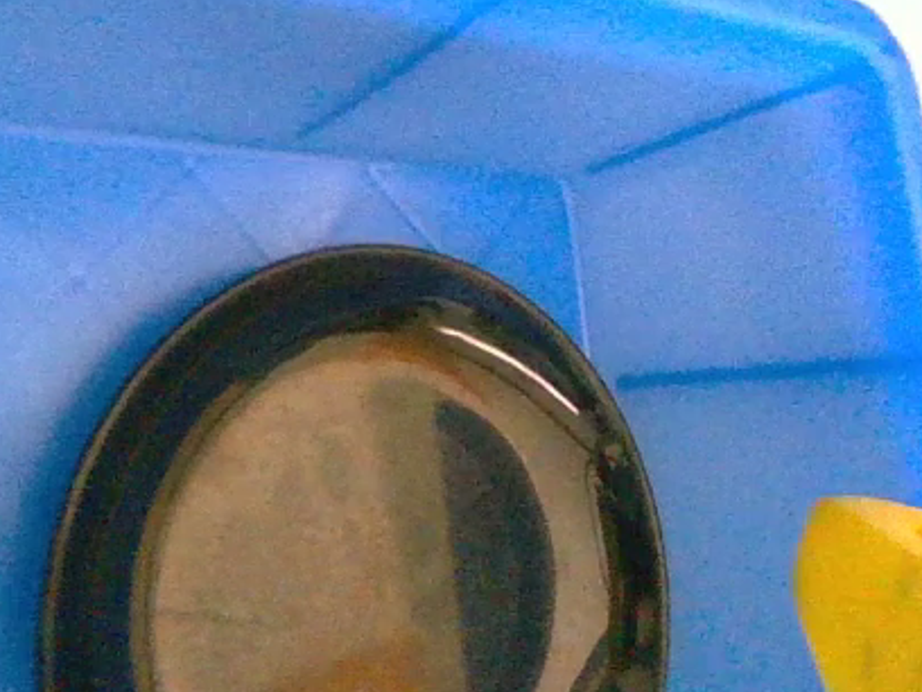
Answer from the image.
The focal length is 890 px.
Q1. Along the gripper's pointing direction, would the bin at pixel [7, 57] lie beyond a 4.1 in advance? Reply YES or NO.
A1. NO

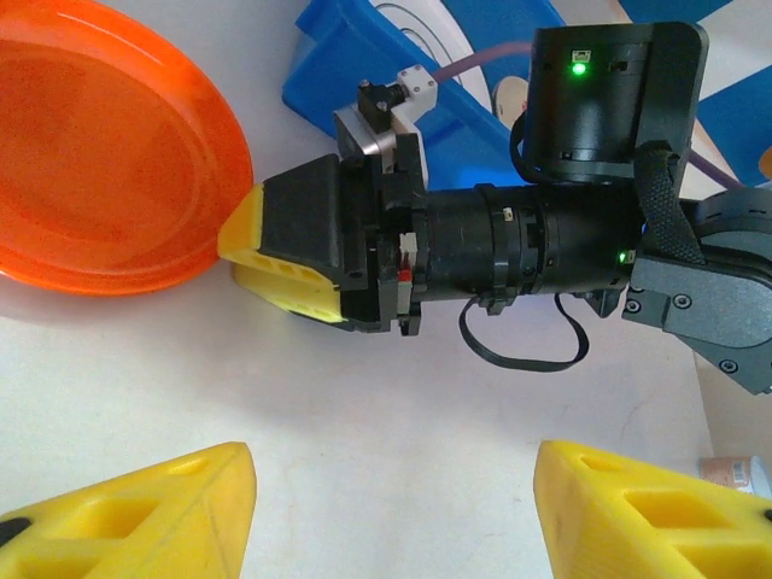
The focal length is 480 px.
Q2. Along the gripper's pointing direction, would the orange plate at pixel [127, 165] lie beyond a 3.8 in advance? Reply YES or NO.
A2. YES

